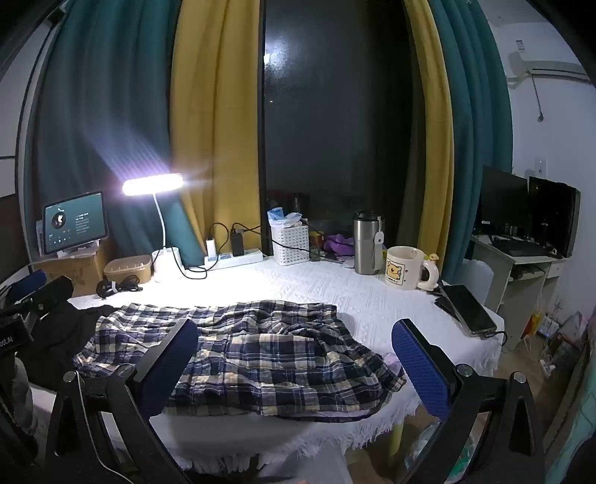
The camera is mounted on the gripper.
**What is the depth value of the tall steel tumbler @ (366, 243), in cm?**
Depth: 56.8 cm.

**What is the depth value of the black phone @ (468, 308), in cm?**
Depth: 36.8 cm.

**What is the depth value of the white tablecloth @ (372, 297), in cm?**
Depth: 49.5 cm.

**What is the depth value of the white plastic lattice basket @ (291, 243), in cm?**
Depth: 68.1 cm.

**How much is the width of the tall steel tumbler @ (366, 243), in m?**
0.076 m or so.

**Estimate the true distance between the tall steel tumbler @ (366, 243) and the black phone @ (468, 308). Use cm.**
Just about 30.1 cm.

